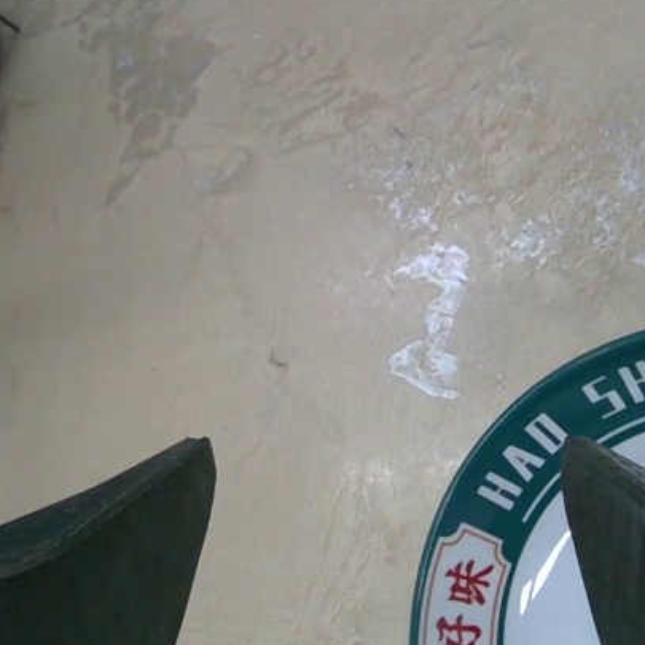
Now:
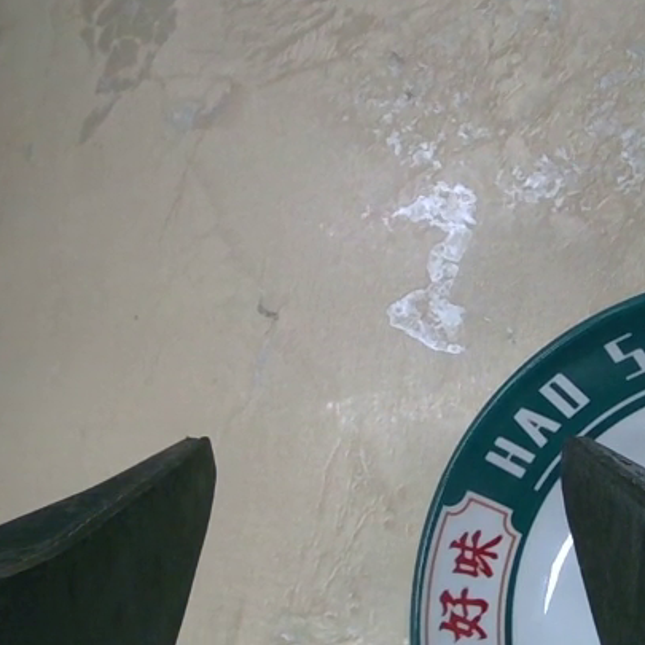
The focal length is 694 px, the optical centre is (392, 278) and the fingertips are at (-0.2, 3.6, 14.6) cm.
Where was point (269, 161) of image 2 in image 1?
[281, 224]
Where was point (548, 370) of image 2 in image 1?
[533, 409]
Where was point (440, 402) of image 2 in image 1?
[437, 443]
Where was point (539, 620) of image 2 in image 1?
out of view
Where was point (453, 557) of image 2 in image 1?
[448, 586]
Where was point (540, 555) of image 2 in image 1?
[528, 582]
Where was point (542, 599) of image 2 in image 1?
[529, 625]
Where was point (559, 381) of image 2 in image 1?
[543, 420]
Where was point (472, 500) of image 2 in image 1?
[465, 531]
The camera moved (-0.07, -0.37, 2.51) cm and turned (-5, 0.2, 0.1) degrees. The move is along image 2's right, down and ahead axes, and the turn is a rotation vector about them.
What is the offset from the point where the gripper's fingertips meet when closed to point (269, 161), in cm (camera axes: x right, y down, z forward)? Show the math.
Match in image 1: (281, 224)
Lens distortion: small
Without the rotation = (281, 224) rotated by (5, -0.2, -0.1) degrees = (277, 163)
Shift in x = 277 − 269 = 8 px, too small to triangulate
Depth ≈ 29.8 cm
Right of the camera = (x − centre x) × depth ÷ focal length = (269 − 392) × 29.8 ÷ 694 = -5.3 cm
Down from the camera = (y − centre y) × depth ÷ focal length = (161 − 278) × 29.8 ÷ 694 = -5.0 cm
From the fingertips = (right, down, depth) − fingertips = (-5.3, -5.0, 29.8) − (-0.2, 3.6, 14.6) = (-5.1, -8.6, 15.2) cm
Would the fingertips close on that exact spot? no
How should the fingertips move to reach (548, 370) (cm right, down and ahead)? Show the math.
Match in image 1: (533, 409)
Lens distortion: small
Without the rotation = (533, 409) rotated by (5, -0.2, -0.1) degrees = (529, 347)
Shift in y = 347 − 370 = -23 px
Pixels from centre = 347 − 278 = 69 px
Depth = (focal length × move down − pixels from centre × move ahead) ÷ shift = (694 × (-0.37) − 69 × 2.51) ÷ (-23) = (-256.78 − 173.19) ÷ (-23) = -429.97 ÷ (-23) = 18.7 cm
Right of the camera = (x − centre x) × depth ÷ focal length = (548 − 392) × 18.7 ÷ 694 = 4.2 cm
Down from the camera = (y − centre y) × depth ÷ focal length = (370 − 278) × 18.7 ÷ 694 = 2.5 cm
From the fingertips = (right, down, depth) − fingertips = (4.2, 2.5, 18.7) − (-0.2, 3.6, 14.6) = (4.4, -1.1, 4.1) cm
Would the fingertips close on that exact spot? no
